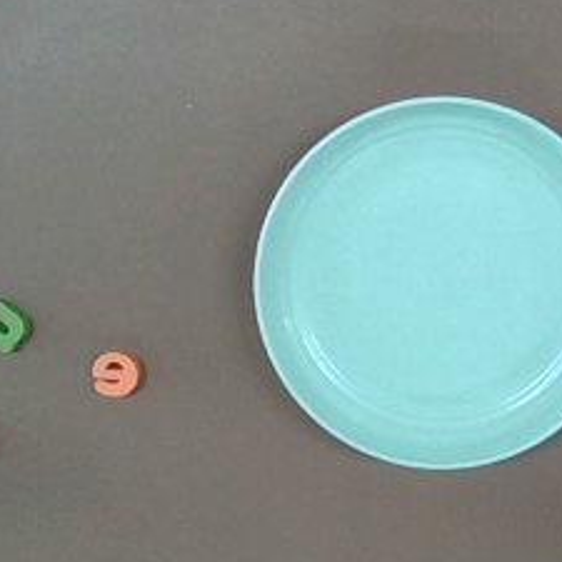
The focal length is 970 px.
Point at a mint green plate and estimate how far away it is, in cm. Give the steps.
Location: (443, 251)
Edge pixels: (443, 98), (443, 468)
Apparent span = 468 − 98 = 370 px
Real span ≈ 20.0 cm
Distance from the camera = focal length × real span ÷ apparent span = 970 × 20.0 ÷ 370 = 52.4 cm
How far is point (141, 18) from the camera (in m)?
0.511
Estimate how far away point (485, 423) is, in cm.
53.9
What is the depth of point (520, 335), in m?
0.533
